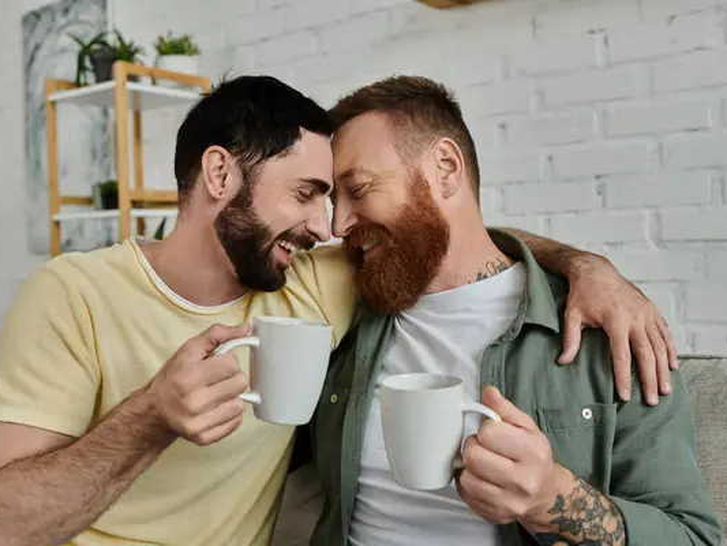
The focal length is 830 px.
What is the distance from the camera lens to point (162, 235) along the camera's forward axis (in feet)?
8.38

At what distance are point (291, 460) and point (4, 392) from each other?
0.46m

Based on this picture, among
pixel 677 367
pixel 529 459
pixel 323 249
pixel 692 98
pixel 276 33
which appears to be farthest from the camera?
pixel 276 33

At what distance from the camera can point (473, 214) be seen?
1333 millimetres

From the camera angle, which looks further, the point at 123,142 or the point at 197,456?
the point at 123,142

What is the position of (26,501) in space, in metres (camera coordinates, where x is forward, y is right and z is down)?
(0.98, -0.40, 0.27)

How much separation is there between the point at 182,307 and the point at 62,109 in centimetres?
218

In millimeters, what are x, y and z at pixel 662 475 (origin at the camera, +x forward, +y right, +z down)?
(1019, 362, 246)

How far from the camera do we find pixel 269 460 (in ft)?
3.99

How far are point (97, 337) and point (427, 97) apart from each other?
0.65 meters

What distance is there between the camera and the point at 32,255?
3.21 meters

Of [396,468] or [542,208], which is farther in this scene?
[542,208]

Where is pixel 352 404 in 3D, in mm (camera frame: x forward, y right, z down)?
(1200, -16, 190)

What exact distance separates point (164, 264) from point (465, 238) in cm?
46

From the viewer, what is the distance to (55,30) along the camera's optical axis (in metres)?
3.08

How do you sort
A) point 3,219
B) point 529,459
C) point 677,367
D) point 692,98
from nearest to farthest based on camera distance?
point 529,459 < point 677,367 < point 692,98 < point 3,219

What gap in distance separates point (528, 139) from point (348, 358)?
0.82 meters

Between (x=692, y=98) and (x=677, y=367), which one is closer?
(x=677, y=367)

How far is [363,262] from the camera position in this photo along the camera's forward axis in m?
1.30

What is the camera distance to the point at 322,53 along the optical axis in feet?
7.41

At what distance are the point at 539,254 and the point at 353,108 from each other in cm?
38

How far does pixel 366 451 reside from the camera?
118cm

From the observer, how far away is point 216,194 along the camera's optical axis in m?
1.20
